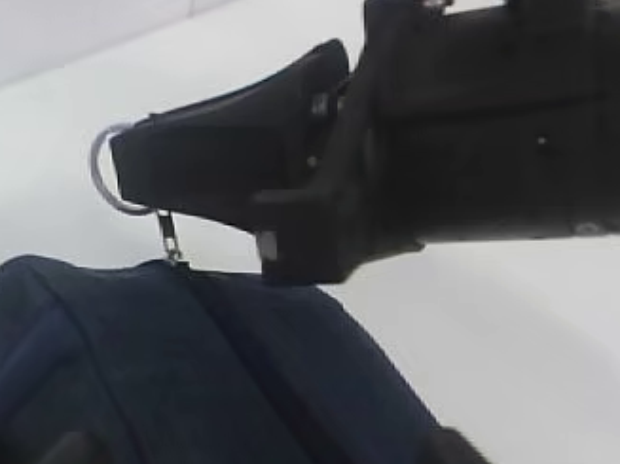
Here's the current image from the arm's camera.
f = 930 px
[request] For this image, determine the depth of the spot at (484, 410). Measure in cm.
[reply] 49.2cm
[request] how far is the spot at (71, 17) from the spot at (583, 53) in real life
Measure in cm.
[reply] 41.1cm
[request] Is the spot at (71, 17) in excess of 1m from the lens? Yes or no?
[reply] no
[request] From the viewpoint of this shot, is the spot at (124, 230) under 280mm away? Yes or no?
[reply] no
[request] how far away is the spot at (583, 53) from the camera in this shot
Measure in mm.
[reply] 218mm
